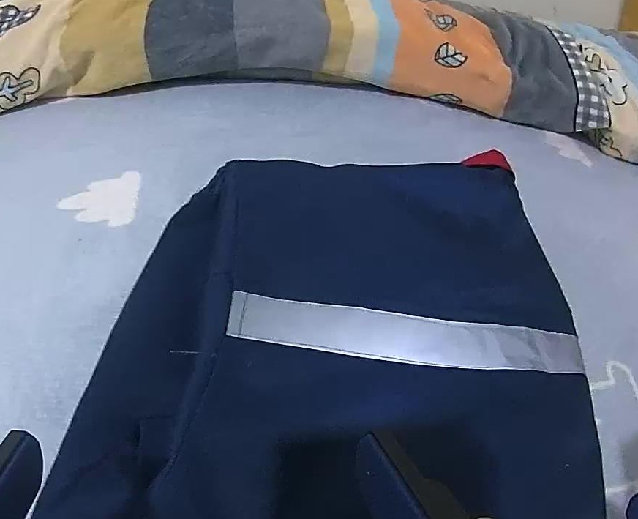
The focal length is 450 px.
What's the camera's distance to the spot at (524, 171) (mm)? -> Approx. 462 mm.
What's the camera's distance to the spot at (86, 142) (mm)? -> Approx. 406 mm.
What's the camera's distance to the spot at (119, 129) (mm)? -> Approx. 426 mm.
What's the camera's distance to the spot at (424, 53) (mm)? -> Approx. 511 mm.
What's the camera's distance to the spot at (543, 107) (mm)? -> Approx. 542 mm.
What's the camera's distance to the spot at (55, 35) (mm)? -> Approx. 437 mm.
